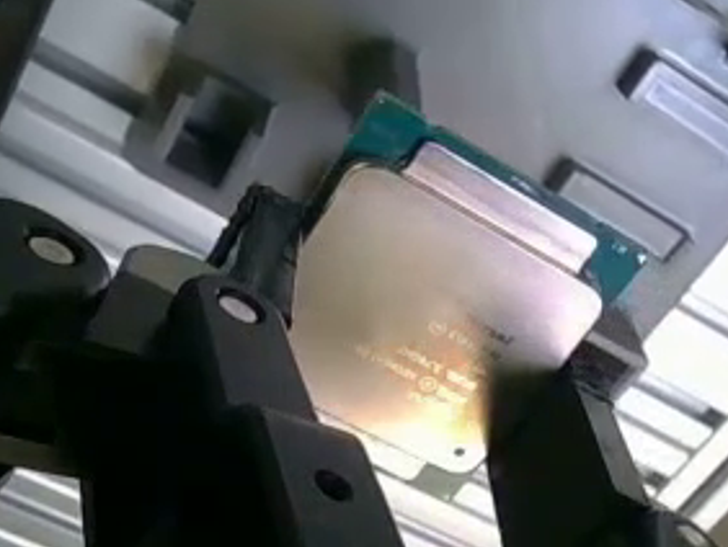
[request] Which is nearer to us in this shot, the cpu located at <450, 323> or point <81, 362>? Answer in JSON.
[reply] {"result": "point <81, 362>"}
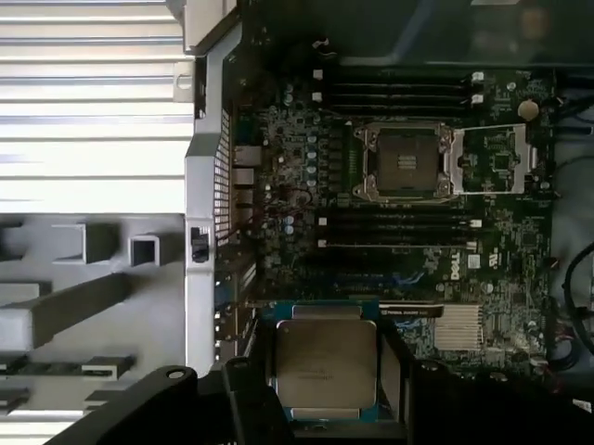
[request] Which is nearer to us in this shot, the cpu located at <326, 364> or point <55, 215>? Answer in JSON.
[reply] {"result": "cpu located at <326, 364>"}
